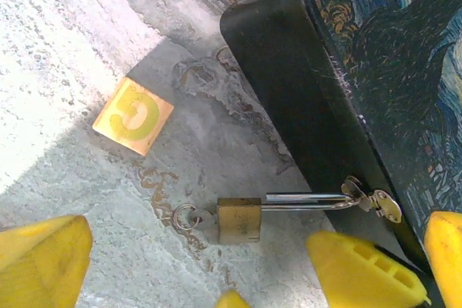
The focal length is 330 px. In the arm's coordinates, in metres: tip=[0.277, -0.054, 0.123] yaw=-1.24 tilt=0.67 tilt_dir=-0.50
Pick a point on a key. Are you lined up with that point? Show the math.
Key: at (185, 217)
Where the gripper would land if lowered straight down: (158, 166)
Offset right in the picture ≈ 0.016 m
Offset up in the picture ≈ -0.032 m
Picture right, in the arm's axes = (cos(yaw), sin(yaw)) = (cos(-1.24), sin(-1.24)) = (0.325, -0.946)
Picture up, in the arm's axes = (-sin(yaw), cos(yaw)) = (0.946, 0.325)
Move = offset right × picture right + offset up × picture up = 0.016 × (0.325, -0.946) + (-0.032) × (0.946, 0.325) = (-0.025, -0.026) m
Goal = tip + move = (0.277, -0.054) + (-0.025, -0.026) = (0.252, -0.080) m
Distance to move = √((-0.025)² + (-0.026)²) = 0.036 m
Lined up (within 0.02 m)? 0.036 ≥ 0.02, so no
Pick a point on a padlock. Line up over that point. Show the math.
Padlock: at (239, 219)
Where the gripper would land if lowered straight down: (158, 166)
Offset right in the picture ≈ 0.041 m
Offset up in the picture ≈ -0.031 m
Picture right, in the arm's axes = (cos(yaw), sin(yaw)) = (cos(-1.24), sin(-1.24)) = (0.325, -0.946)
Picture up, in the arm's axes = (-sin(yaw), cos(yaw)) = (0.946, 0.325)
Move = offset right × picture right + offset up × picture up = 0.041 × (0.325, -0.946) + (-0.031) × (0.946, 0.325) = (-0.016, -0.049) m
Goal = tip + move = (0.277, -0.054) + (-0.016, -0.049) = (0.261, -0.103) m
Distance to move = √((-0.016)² + (-0.049)²) = 0.052 m
Lined up before the move (within 0.02 m)? 0.052 ≥ 0.02, so no
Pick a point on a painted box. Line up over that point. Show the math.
Painted box: at (400, 73)
Where the gripper would land if lowered straight down: (158, 166)
Offset right in the picture ≈ 0.092 m
Offset up in the picture ≈ 0.050 m
Picture right, in the arm's axes = (cos(yaw), sin(yaw)) = (cos(-1.24), sin(-1.24)) = (0.325, -0.946)
Picture up, in the arm's axes = (-sin(yaw), cos(yaw)) = (0.946, 0.325)
Move = offset right × picture right + offset up × picture up = 0.092 × (0.325, -0.946) + 0.050 × (0.946, 0.325) = (0.077, -0.071) m
Goal = tip + move = (0.277, -0.054) + (0.077, -0.071) = (0.354, -0.125) m
Distance to move = √(0.077² + (-0.071)²) = 0.105 m
Lined up before the move (within 0.02 m)? 0.105 ≥ 0.02, so no
